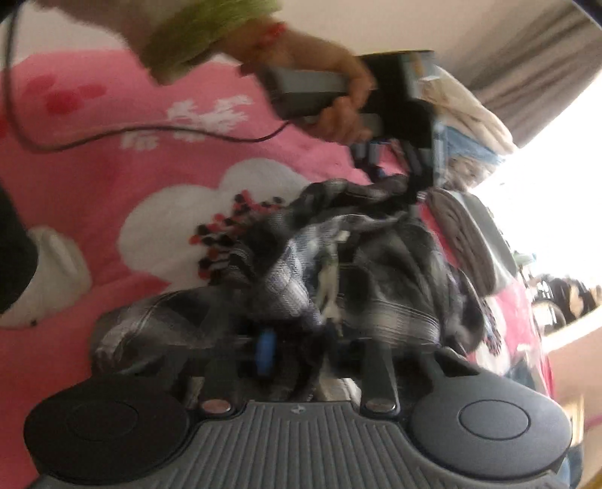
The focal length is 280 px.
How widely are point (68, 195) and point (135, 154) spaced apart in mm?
72

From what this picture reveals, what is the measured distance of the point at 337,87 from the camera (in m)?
0.190

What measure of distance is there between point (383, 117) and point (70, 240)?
0.278 metres

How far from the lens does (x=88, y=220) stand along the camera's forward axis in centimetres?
16.0

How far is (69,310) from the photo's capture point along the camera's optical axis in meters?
0.130

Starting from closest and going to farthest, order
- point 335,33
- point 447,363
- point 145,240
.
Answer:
point 447,363
point 145,240
point 335,33

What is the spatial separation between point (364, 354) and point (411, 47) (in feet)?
5.441

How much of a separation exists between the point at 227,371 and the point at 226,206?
7.36 inches

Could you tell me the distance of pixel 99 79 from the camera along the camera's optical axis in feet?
0.707

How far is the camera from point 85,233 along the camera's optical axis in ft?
0.508

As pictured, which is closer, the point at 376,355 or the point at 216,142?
the point at 376,355

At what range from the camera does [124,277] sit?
16.1 cm

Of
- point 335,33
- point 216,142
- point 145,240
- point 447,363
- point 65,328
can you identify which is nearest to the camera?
point 447,363

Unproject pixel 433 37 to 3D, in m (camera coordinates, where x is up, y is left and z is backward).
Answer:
(1.184, -0.729, -1.008)

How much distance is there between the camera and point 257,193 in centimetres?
26.0

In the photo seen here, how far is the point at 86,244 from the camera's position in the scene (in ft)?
0.501

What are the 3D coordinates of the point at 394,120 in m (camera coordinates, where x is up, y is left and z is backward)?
(0.127, -0.090, -0.225)

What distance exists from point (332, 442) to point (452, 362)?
1.84 inches

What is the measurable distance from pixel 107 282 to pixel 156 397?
0.138 m

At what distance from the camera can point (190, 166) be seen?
232mm

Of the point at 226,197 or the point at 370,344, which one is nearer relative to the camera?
the point at 370,344

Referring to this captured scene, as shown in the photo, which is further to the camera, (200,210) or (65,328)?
(200,210)

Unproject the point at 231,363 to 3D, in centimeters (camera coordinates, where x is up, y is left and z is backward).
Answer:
(-2.9, 1.8, -7.2)
